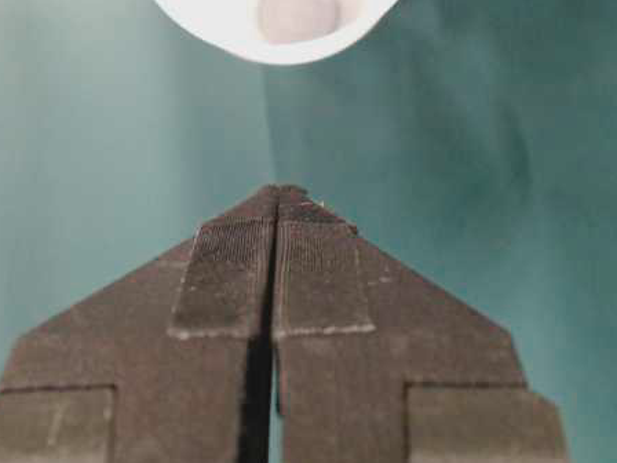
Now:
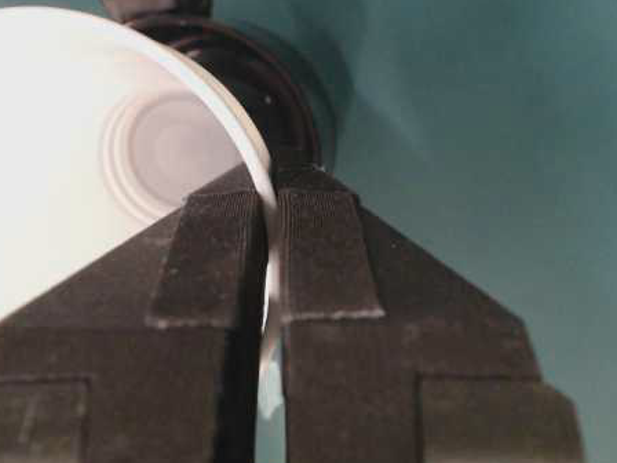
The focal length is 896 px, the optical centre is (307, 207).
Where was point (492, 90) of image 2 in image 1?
out of view
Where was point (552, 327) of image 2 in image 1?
[573, 20]
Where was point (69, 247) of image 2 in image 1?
out of view
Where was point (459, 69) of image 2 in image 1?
out of view
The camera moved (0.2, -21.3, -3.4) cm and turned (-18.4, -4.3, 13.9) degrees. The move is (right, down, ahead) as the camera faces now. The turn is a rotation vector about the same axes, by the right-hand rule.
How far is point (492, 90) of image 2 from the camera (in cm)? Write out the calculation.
Match in image 1: out of view, so can't triangulate
Depth: about 27.7 cm
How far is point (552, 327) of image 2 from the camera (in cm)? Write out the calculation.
Match in image 1: (573, 20)
Lens distortion: small
With the camera's turn undone = (573, 20) rotated by (18.4, 4.3, -13.9) degrees = (592, -404)
Shift in y = -404 - 327 = -731 px
Pixels from centre = -404 - 207 = -611 px
Depth = (focal length * move down - pixels from centre * move ahead) / shift = (896 * (-21.3) - (-611) * (-3.4)) / (-731) = (-19084.8 - 2077.4) / (-731) = -21162.2 / (-731) = 28.9 cm
